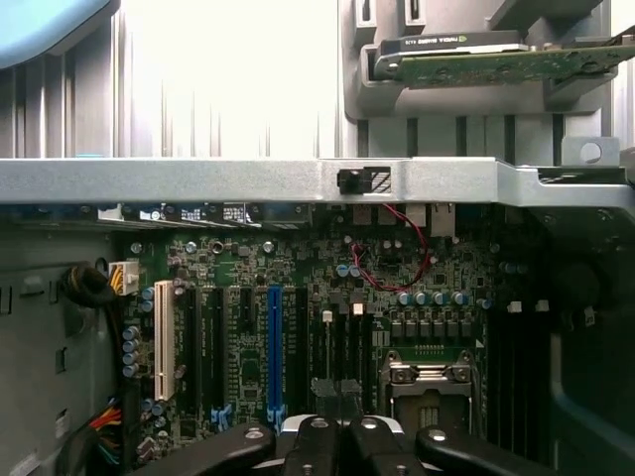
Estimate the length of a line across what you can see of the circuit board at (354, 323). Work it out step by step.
True size ≈ 27.1 cm
Opposite edges: (136, 346), (488, 309)
Size in pixels = √((488 − 136)² + (346 − 309)²) = 354 px
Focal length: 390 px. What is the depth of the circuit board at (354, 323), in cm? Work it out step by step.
Depth = focal length × true size ÷ size in pixels = 390 × 27.1 ÷ 354 = 29.9 cm
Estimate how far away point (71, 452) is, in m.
0.232
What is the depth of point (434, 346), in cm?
29.8
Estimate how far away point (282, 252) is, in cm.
29.9
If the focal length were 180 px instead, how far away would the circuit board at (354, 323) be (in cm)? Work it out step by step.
Depth = focal length × true size ÷ size in pixels = 180 × 27.1 ÷ 354 = 13.8 cm
